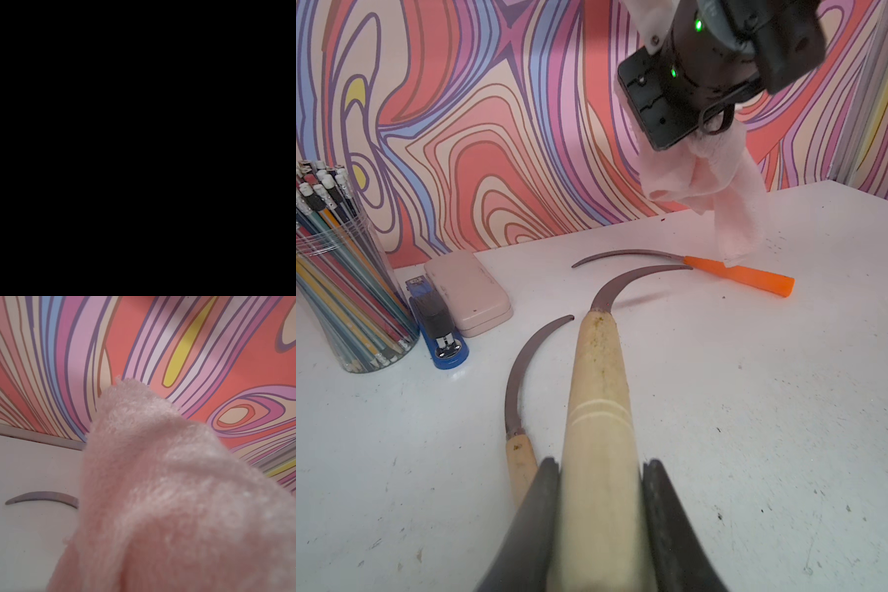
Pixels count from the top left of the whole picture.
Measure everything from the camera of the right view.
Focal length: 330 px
What distance is the stapler located at (438,323) from the camera at? Use millimeters. Roughly is fine.
339 mm
Which is farther out, the surface at (768,476) or the orange-handled sickle located at (738,271)?
The orange-handled sickle located at (738,271)
Am I right that the pink case located at (468,293) is closer to the camera than the pencil cup located at (323,277), or not? Write 1 for yes and 0 for no.
0
How far off is the surface at (642,87) from whoever took this picture? Use millimeters. Roughly is fine.
246 mm
What's the spatial distance between the surface at (768,476) and the stapler located at (438,323)? Use millimeters. Roughly is fine.
321 mm
depth from camera for the surface at (549,176)
Use millimeters. Roughly is fine.
570 mm
How much farther into the scene does the surface at (420,304) lie than the surface at (882,570)? Use millimeters. Roughly is fine.
148 mm
Which has the larger depth value, the surface at (460,560) or the surface at (550,452)?
The surface at (550,452)
